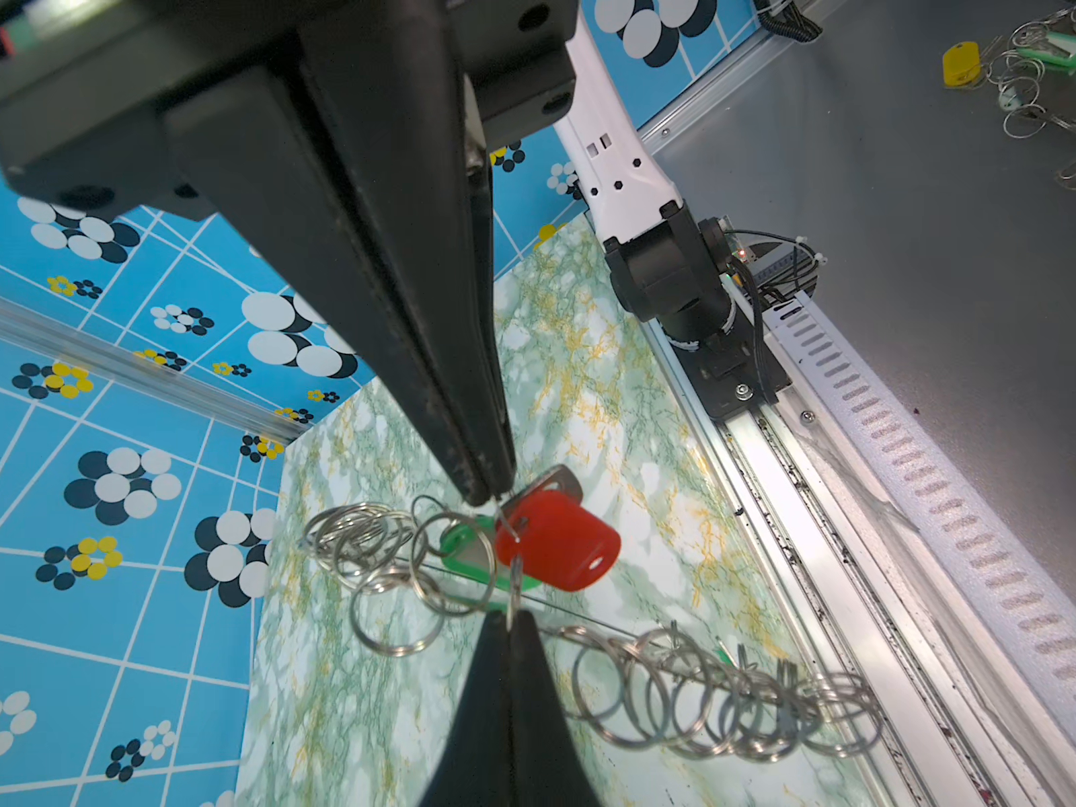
### Estimate the red-tagged key at <569, 547>'s real width, not how big it looks in the image.
[a] 4.0cm [b] 2.0cm [c] 1.0cm [d] 7.8cm
b

### Looking at this photo, is the yellow tag at <964, 54> or the red-tagged key at <569, 547> farther from where the picture was taken?
[a] the yellow tag [b] the red-tagged key
a

